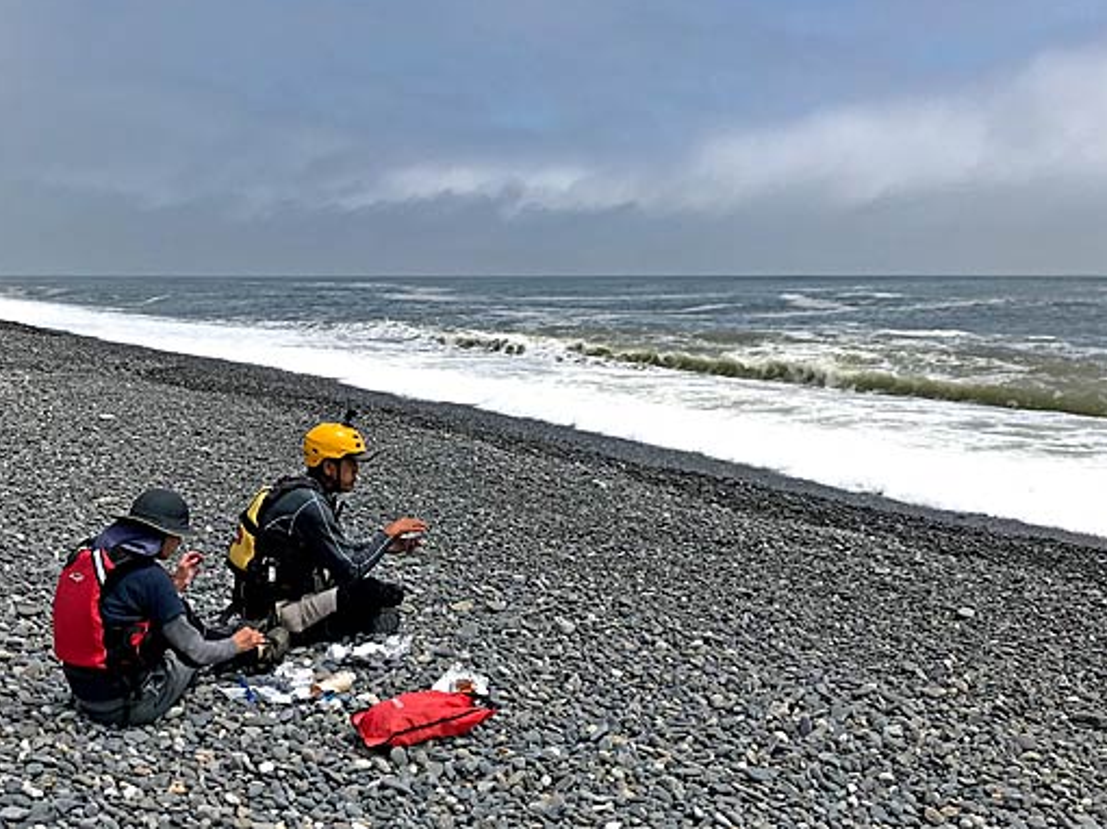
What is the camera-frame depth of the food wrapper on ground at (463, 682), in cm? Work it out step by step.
Edges: (432, 685), (489, 692)
True span across the view ≈ 35.9 cm
Apparent span = √((489 - 432)² + (692 - 685)²) = 57 px
Focal length ≈ 1070 px
Depth = focal length × true span / apparent span = 1070 × 35.9 / 57 = 673.9 cm
